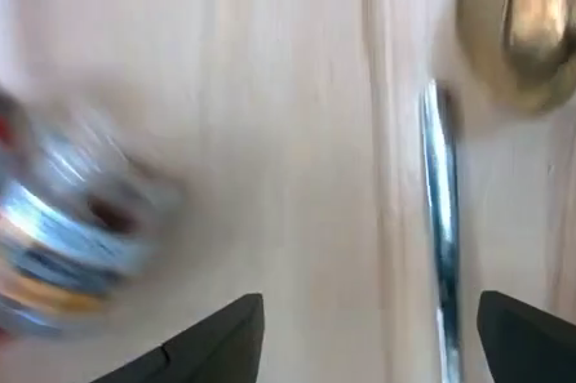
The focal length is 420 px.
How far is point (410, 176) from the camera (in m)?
0.139
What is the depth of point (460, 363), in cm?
14.6
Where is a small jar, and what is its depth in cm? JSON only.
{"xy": [65, 237], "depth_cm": 11.3}
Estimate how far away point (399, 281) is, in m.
0.143
